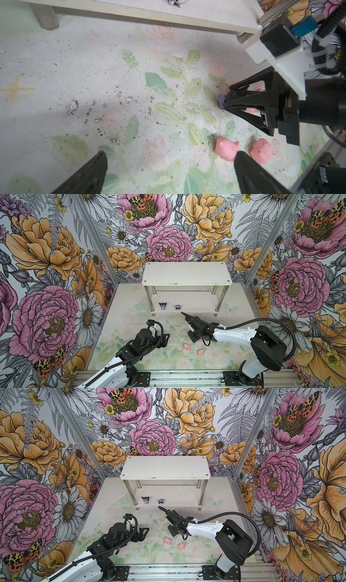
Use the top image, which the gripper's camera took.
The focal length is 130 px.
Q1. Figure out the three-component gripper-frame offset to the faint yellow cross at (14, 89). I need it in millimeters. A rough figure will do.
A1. 179 mm to the left / 15 mm up / 74 mm forward

